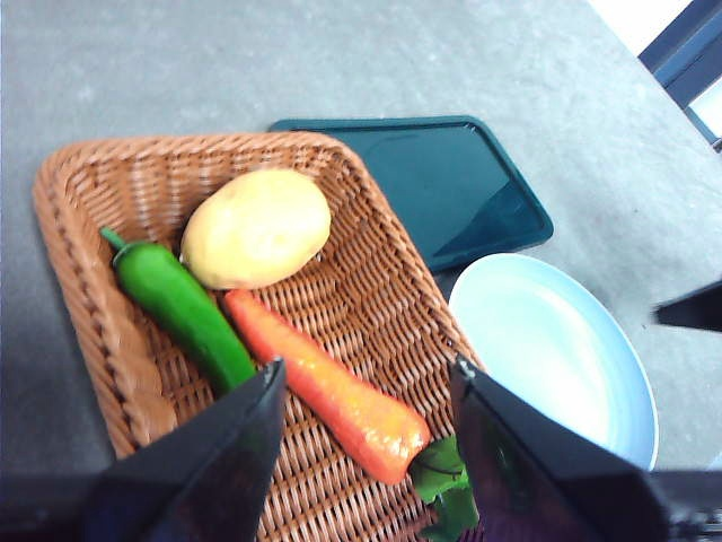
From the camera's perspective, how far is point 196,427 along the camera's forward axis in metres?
0.081

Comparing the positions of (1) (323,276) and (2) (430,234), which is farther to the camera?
(2) (430,234)

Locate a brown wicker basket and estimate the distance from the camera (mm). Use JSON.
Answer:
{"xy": [372, 227], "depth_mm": 342}

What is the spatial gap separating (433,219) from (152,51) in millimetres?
267

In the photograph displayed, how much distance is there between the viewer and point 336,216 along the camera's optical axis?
0.360 m

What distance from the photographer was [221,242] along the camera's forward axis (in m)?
0.277

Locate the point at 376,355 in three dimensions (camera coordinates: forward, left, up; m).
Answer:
(0.337, -0.004, -0.055)

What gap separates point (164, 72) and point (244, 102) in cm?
6.3

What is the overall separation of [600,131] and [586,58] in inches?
7.71

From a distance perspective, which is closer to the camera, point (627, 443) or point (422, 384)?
point (422, 384)

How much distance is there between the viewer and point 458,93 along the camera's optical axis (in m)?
0.594

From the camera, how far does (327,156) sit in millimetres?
352

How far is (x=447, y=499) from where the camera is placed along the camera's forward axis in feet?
0.191

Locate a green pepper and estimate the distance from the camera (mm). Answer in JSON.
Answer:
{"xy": [179, 307], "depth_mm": 265}

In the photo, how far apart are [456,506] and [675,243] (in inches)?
27.48

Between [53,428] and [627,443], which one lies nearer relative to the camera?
[53,428]

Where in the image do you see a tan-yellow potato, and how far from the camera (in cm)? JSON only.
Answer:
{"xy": [257, 229], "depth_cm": 27.9}

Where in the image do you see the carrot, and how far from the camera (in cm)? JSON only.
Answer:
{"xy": [332, 387], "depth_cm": 27.6}

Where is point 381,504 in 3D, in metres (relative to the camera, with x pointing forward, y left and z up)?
(0.292, -0.007, -0.132)

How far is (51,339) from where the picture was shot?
26.9 centimetres

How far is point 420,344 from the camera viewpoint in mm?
322
